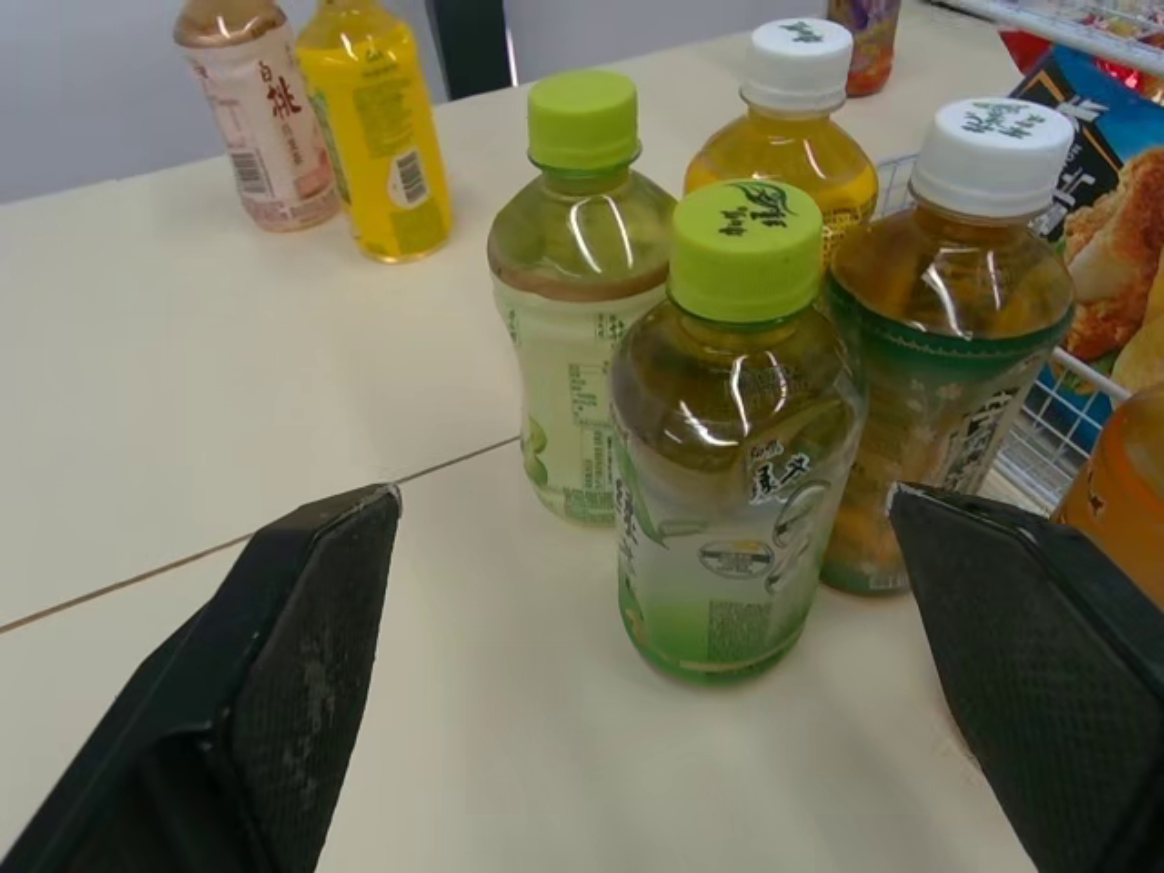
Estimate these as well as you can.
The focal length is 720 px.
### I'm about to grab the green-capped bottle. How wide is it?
5.8 centimeters.

